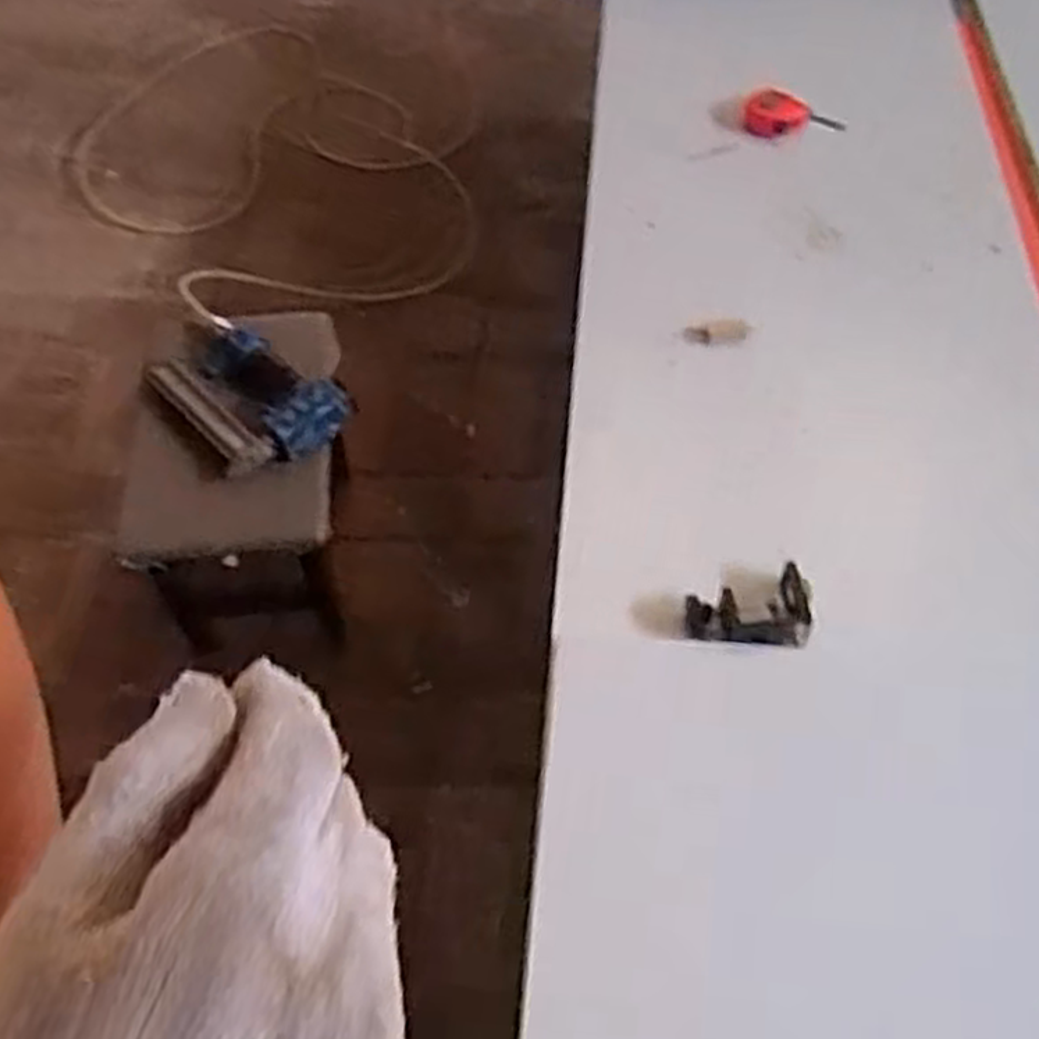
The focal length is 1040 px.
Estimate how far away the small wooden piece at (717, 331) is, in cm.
128.9
